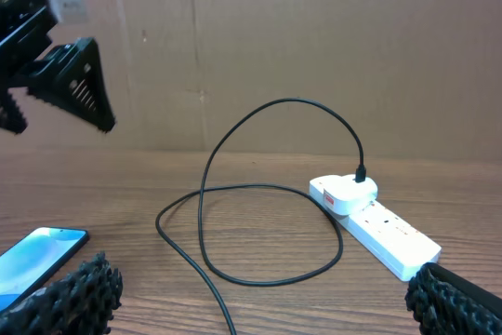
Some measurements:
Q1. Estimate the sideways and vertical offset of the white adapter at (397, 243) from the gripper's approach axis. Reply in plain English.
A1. Shift 14.4 cm to the right and 15.4 cm down.

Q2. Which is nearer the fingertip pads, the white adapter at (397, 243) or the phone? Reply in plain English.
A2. The white adapter, it's closer.

